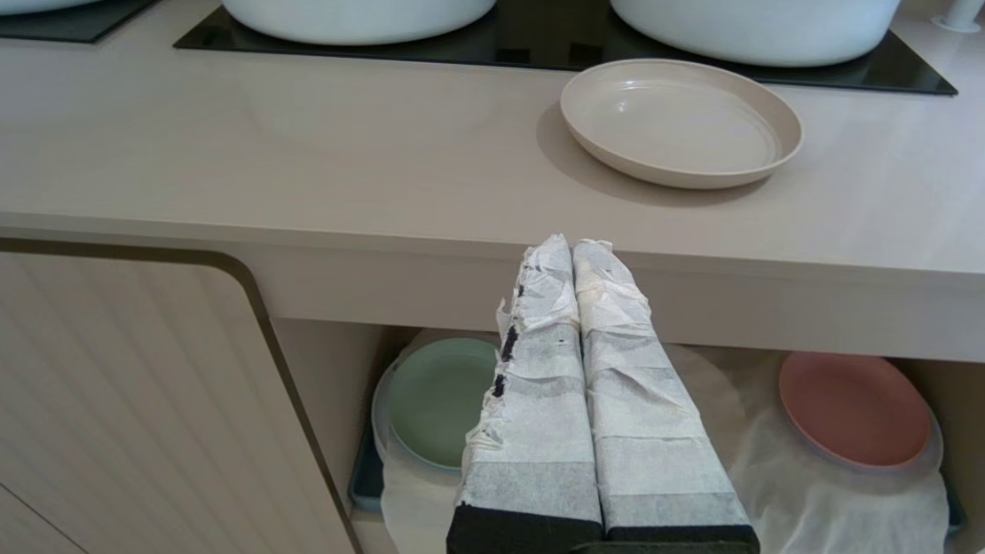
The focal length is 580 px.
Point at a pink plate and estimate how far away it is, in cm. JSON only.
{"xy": [854, 407], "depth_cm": 78.7}
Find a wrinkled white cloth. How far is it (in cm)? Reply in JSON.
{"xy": [841, 510], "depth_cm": 71.2}
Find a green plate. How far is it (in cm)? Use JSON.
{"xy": [437, 402], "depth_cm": 78.0}
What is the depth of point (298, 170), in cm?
43.6
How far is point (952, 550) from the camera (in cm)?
74.2
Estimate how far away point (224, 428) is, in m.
0.554
